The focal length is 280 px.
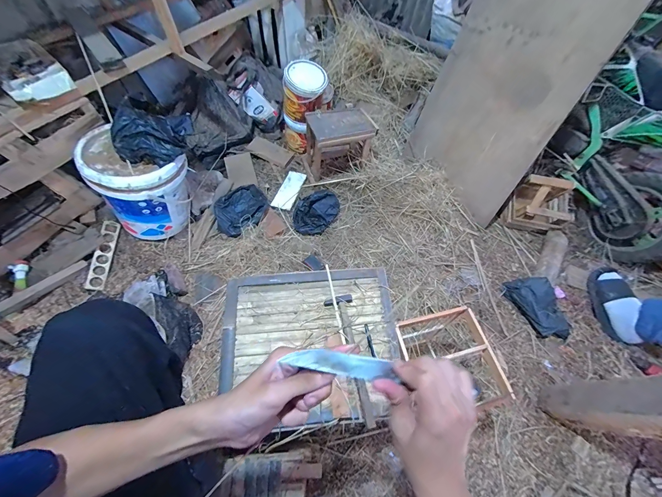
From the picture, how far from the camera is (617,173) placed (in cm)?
118.7

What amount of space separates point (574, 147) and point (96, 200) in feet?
6.624

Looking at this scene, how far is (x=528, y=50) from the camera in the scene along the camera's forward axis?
3.296 feet

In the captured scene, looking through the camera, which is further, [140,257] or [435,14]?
[435,14]

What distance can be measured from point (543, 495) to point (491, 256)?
787mm

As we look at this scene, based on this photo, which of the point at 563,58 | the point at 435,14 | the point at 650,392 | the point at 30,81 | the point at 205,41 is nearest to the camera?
the point at 650,392

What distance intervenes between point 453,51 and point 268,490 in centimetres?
150.4

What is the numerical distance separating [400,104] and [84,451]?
1.831 m

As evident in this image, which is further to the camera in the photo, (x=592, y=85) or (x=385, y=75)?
(x=385, y=75)

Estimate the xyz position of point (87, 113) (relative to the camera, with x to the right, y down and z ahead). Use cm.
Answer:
(-77.4, -43.0, 90.5)

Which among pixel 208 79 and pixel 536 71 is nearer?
pixel 536 71

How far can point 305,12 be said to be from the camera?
150.6 cm

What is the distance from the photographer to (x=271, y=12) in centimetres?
144.4

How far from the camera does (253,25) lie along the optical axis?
1.569 m

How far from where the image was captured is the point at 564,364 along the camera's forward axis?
0.969m

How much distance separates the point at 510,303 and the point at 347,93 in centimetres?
134.2

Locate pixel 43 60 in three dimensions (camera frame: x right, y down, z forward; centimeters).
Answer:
(-93.9, -61.3, 92.8)

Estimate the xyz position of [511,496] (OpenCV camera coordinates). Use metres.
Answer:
(0.493, 0.677, 0.777)

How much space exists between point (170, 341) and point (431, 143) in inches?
50.24

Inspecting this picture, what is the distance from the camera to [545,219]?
4.270 feet

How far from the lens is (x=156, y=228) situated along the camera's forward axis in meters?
1.074

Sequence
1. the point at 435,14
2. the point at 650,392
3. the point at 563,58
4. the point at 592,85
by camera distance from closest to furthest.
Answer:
the point at 650,392, the point at 563,58, the point at 592,85, the point at 435,14

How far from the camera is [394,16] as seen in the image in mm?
2042
